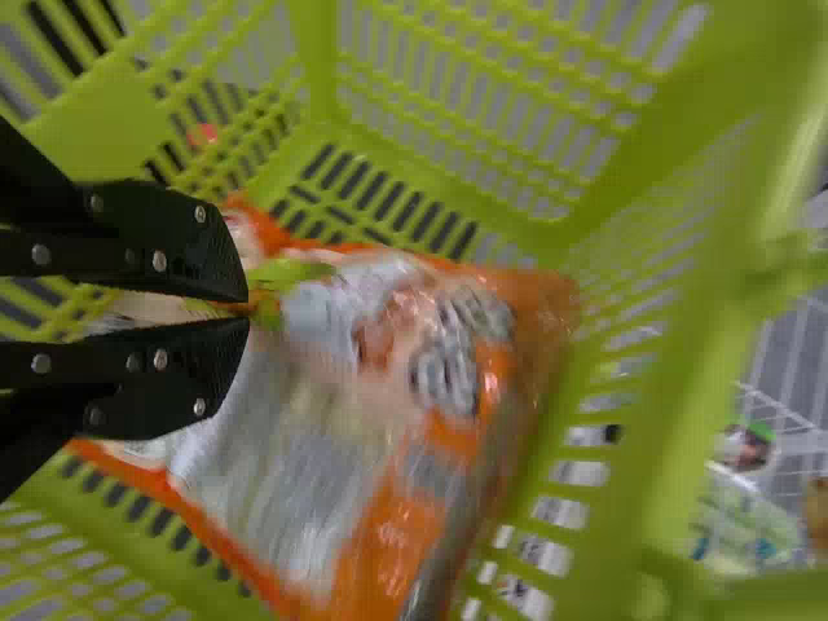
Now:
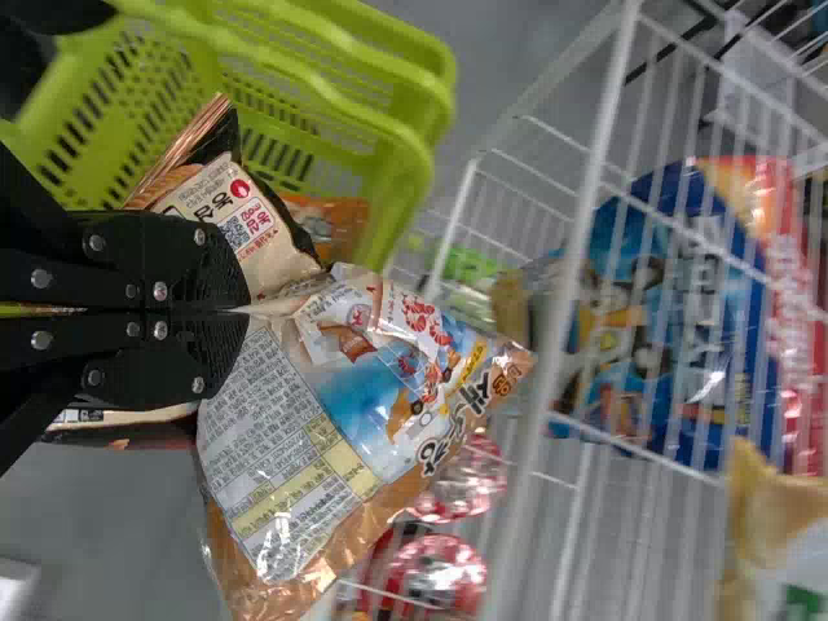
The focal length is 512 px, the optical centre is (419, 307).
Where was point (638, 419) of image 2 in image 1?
out of view
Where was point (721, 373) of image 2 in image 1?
out of view
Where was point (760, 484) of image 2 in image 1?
out of view
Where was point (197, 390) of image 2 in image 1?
on the gripper
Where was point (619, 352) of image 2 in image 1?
out of view
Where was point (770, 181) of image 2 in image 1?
out of view
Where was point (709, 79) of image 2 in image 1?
out of view
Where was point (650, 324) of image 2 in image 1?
out of view
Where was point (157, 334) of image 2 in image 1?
on the gripper
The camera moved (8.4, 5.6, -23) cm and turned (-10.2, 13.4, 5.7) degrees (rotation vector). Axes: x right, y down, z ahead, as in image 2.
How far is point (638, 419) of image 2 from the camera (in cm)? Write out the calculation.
Match in image 1: out of view, so can't triangulate
Estimated depth ≈ 43.6 cm
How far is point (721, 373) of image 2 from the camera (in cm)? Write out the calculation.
Match in image 1: out of view, so can't triangulate
Estimated depth ≈ 40.2 cm
